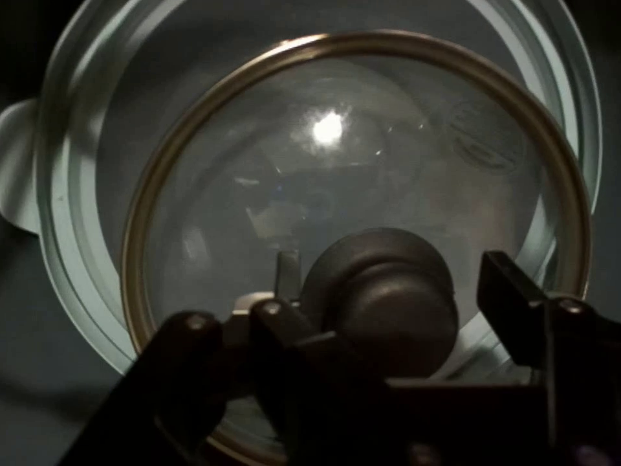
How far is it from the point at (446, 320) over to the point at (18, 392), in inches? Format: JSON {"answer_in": 6.8}
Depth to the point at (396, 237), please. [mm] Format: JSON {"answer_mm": 152}
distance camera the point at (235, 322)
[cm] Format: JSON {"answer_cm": 12.4}
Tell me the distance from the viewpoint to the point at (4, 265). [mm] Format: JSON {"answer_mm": 180}
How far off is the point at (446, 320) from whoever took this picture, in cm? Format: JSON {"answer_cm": 13.9}
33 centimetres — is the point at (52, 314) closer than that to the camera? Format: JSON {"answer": true}
